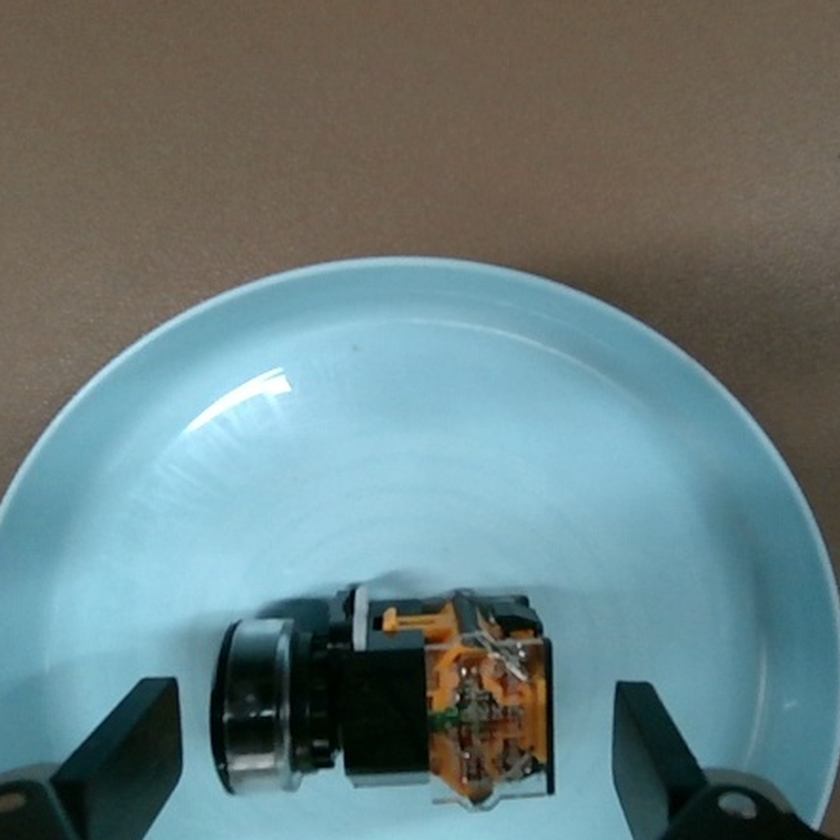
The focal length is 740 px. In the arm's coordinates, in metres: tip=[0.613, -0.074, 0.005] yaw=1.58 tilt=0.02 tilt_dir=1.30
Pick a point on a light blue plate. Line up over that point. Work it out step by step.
Light blue plate: at (400, 305)
Where the gripper would land: (396, 722)
Gap right in the picture ~ 0.003 m
Gap up in the picture ~ 0.092 m
Picture right, in the arm's axes = (cos(yaw), sin(yaw)) = (cos(1.58), sin(1.58)) = (-0.009, 1.000)
Picture up, in the arm's axes = (-sin(yaw), cos(yaw)) = (-1.000, -0.009)
Move = gap right * picture right + gap up * picture up = 0.003 * (-0.009, 1.000) + 0.092 * (-1.000, -0.009) = (-0.092, 0.002) m
Goal = tip + move = (0.613, -0.074) + (-0.092, 0.002) = (0.521, -0.072) m
Distance to move = sqrt((-0.092)**2 + 0.002**2) = 0.092 m
Lined up already (within 0.02 m)? 0.092 >= 0.02, so no
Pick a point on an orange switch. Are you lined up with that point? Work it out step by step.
Orange switch: at (400, 709)
Where the gripper would land: (396, 722)
Gap right in the picture ~ 0.001 m
Gap up in the picture ~ 0.013 m
Picture right, in the arm's axes = (cos(yaw), sin(yaw)) = (cos(1.58), sin(1.58)) = (-0.009, 1.000)
Picture up, in the arm's axes = (-sin(yaw), cos(yaw)) = (-1.000, -0.009)
Move = gap right * picture right + gap up * picture up = 0.001 * (-0.009, 1.000) + 0.013 * (-1.000, -0.009) = (-0.013, 0.001) m
Goal = tip + move = (0.613, -0.074) + (-0.013, 0.001) = (0.600, -0.073) m
Distance to move = sqrt((-0.013)**2 + 0.001**2) = 0.013 m
Lined up (within 0.02 m)? 0.013 < 0.02, so yes
